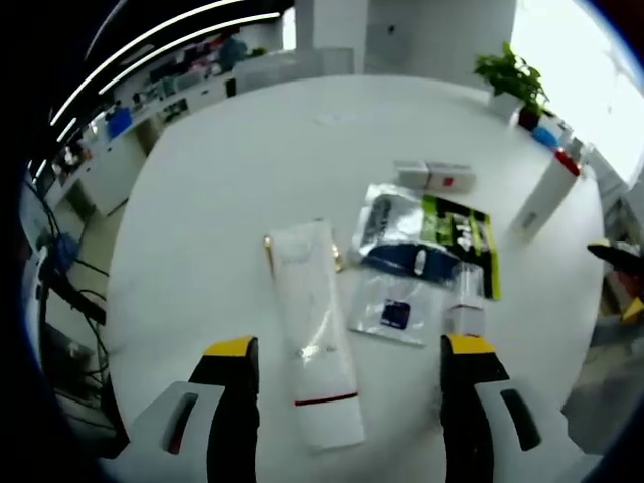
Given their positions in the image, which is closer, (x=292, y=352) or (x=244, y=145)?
(x=292, y=352)

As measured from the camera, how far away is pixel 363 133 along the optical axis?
343 millimetres

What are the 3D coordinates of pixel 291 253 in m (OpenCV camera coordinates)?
(-0.043, 0.005, 0.177)

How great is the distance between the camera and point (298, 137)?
33.4 cm

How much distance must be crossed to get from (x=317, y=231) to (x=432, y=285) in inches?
4.52

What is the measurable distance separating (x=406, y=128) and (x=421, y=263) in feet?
1.041

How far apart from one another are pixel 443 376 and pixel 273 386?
0.118 m

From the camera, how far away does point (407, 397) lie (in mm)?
124

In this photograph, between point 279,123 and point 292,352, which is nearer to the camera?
point 292,352

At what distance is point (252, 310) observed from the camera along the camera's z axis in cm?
16.4

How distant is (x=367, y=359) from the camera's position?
0.470 ft

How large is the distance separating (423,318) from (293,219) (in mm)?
159

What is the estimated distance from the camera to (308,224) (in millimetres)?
204

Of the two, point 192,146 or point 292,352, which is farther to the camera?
point 192,146

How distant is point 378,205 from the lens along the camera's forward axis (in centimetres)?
22.9

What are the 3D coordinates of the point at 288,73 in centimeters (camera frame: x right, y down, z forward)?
(-25.6, -82.3, 73.9)

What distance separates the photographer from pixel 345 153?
0.976ft
